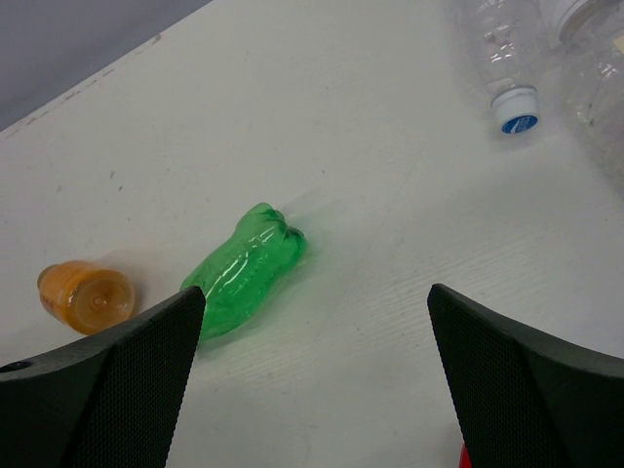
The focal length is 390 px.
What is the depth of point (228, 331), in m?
0.338
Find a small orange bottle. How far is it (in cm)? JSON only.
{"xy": [90, 296], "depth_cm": 34.8}
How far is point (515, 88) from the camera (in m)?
0.286
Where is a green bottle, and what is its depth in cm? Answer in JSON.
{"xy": [237, 275], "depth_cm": 31.8}
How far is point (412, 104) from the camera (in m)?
0.357
